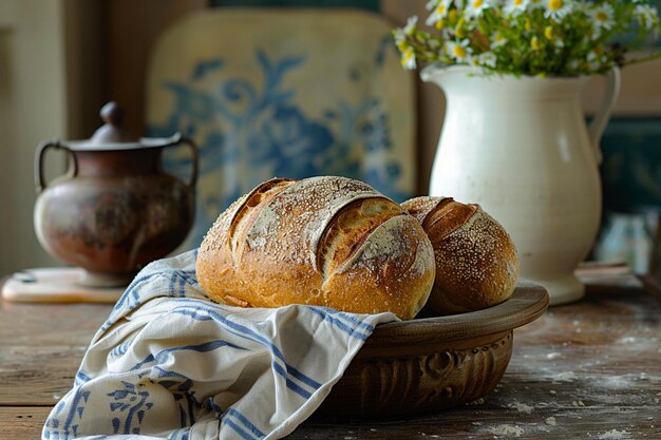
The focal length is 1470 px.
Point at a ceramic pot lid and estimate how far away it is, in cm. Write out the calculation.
Position in the image: (116, 134)
Edge pixels: (60, 141), (180, 136)
Size in the image = √((180 − 60)² + (141 − 136)²) = 120 px
Physical size ≈ 14.0 cm
Depth = focal length × physical size ÷ size in the image = 1470 × 14.0 ÷ 120 = 171.5 cm
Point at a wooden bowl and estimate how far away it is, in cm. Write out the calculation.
Position in the image: (434, 359)
Edge pixels: (318, 412), (546, 306)
Size in the image = √((546 − 318)² + (412 − 306)²) = 251 px
Physical size ≈ 20.8 cm
Depth = focal length × physical size ÷ size in the image = 1470 × 20.8 ÷ 251 = 121.8 cm
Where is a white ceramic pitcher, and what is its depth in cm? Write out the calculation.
Position in the image: (525, 164)
Edge pixels: (476, 69), (582, 294)
Size in the image = √((582 − 476)² + (294 − 69)²) = 249 px
Physical size ≈ 27.0 cm
Depth = focal length × physical size ÷ size in the image = 1470 × 27.0 ÷ 249 = 159.4 cm
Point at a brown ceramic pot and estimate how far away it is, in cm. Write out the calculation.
Position in the image: (114, 204)
Edge pixels: (55, 256), (186, 138)
Size in the image = √((186 − 55)² + (256 − 138)²) = 176 px
Physical size ≈ 20.3 cm
Depth = focal length × physical size ÷ size in the image = 1470 × 20.3 ÷ 176 = 169.6 cm
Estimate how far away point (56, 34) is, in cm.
229.4
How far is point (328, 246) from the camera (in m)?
1.223
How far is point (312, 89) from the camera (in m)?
2.415
